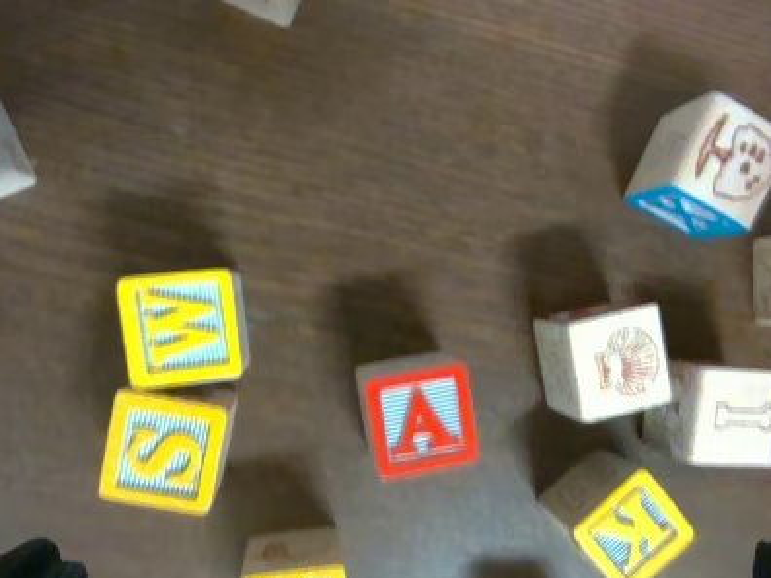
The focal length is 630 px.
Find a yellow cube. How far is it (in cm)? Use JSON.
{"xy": [183, 320], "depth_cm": 17.0}
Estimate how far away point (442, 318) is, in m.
0.211
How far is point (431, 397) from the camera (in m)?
0.181
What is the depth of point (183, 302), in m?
0.170
